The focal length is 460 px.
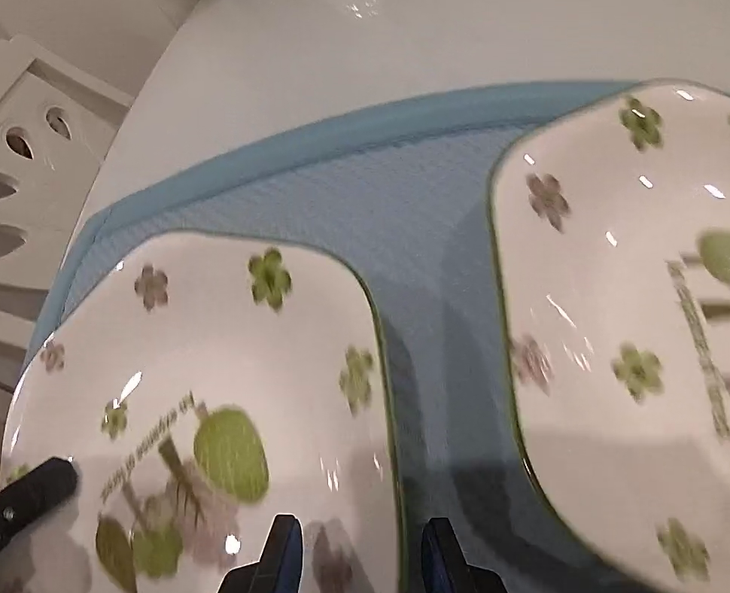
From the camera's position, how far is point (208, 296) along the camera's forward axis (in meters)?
0.159

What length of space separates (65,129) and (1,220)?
14.8cm

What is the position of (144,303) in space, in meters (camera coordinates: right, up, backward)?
(-0.085, 0.001, -0.167)

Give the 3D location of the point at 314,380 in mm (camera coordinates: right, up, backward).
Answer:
(-15, -25, -135)

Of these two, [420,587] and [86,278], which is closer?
[420,587]

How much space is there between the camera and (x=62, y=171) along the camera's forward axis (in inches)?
15.66

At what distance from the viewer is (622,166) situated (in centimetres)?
14.5

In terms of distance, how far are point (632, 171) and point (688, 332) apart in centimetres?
6.2

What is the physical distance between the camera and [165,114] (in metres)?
0.348

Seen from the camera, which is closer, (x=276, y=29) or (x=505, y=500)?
(x=505, y=500)

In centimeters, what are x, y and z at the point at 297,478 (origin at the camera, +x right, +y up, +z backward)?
(-2.0, -5.4, -12.9)

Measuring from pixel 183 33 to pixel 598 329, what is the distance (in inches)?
22.94

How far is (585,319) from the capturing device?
0.126m

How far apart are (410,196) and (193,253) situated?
86 mm

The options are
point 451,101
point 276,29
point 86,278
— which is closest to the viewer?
point 451,101

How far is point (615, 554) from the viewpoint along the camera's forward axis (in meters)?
0.074

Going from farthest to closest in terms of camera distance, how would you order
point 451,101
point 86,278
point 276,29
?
point 276,29 > point 86,278 > point 451,101

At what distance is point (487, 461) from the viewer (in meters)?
0.125

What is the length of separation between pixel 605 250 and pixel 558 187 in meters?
0.025

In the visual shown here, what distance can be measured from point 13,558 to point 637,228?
0.896 feet

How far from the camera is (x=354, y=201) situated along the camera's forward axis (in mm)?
193

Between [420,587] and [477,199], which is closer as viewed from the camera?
[420,587]

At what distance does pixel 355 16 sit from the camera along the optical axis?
0.332 m
